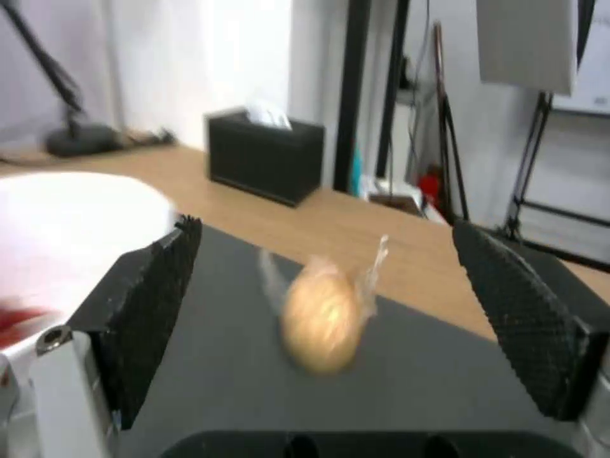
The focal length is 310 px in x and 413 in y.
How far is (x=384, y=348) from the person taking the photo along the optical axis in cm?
31.1

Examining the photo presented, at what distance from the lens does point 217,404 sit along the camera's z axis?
251 mm

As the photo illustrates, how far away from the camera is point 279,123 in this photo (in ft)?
1.938

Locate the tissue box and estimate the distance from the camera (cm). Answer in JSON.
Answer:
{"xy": [264, 158], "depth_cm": 56.3}

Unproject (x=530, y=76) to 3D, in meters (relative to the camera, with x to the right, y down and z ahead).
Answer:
(0.985, -0.496, 1.335)

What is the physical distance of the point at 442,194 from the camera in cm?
251.4

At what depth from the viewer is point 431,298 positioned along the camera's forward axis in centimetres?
38.3

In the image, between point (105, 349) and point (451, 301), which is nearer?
point (105, 349)

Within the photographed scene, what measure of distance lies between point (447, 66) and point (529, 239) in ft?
4.009

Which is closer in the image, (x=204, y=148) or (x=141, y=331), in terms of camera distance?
(x=141, y=331)

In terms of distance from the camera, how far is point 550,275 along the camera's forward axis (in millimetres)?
86

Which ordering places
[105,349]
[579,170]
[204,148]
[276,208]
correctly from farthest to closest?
1. [579,170]
2. [204,148]
3. [276,208]
4. [105,349]

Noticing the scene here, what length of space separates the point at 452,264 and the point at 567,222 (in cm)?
257.2

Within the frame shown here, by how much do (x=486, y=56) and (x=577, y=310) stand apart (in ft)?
5.929

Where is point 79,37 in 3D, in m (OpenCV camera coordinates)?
(-0.593, -0.375, 0.806)

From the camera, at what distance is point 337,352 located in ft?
0.918

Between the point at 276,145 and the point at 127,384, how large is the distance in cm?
48.8

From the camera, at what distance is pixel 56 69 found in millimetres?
672
